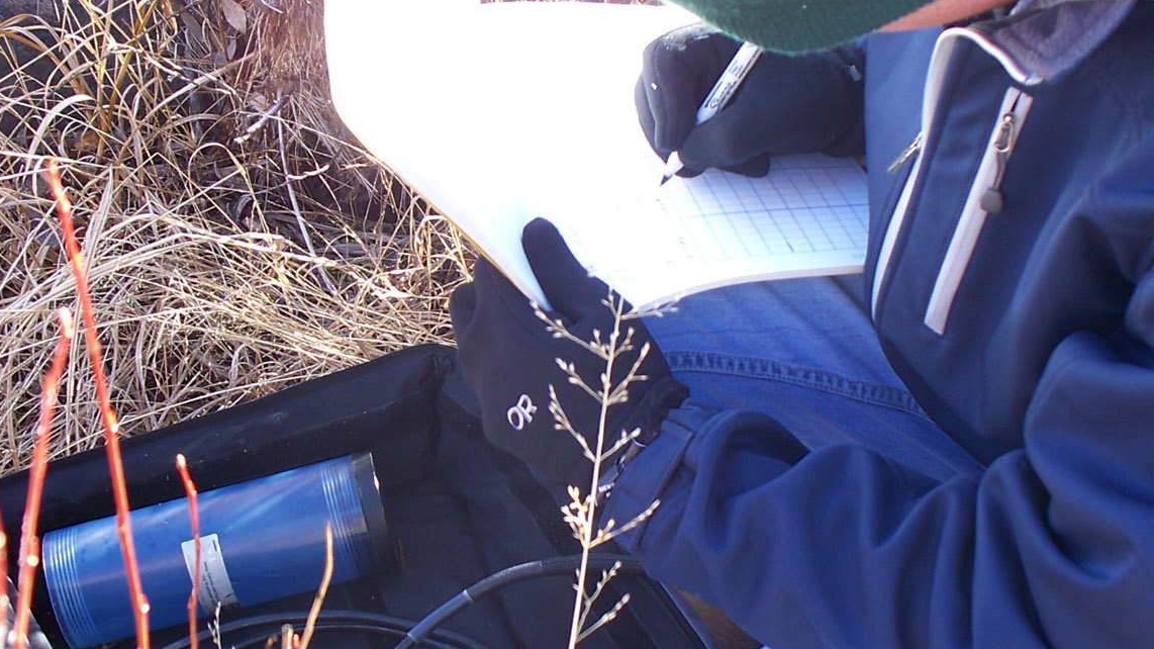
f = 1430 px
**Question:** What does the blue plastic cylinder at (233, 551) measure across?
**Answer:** Approx. 0.084 m.

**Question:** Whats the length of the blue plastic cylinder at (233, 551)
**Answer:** Approx. 0.245 m.

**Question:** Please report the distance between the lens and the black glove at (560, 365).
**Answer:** Approx. 0.836 m.

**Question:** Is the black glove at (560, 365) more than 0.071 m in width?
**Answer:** Yes.

